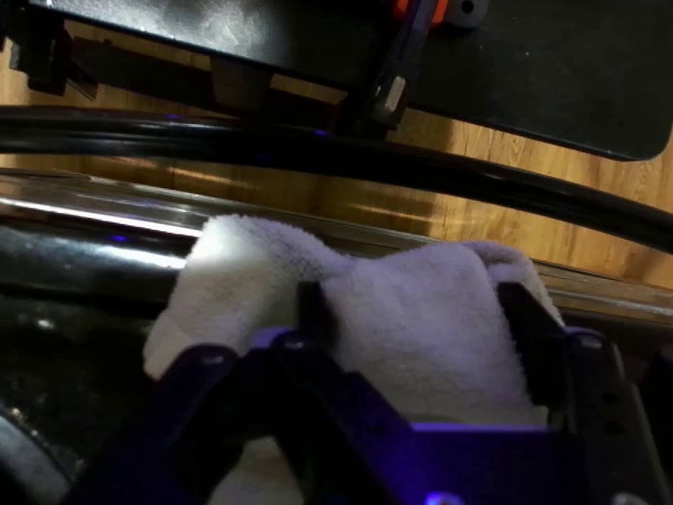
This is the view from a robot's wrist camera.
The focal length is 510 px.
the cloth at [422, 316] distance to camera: 0.15 m
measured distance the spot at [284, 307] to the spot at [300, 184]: 0.93 m
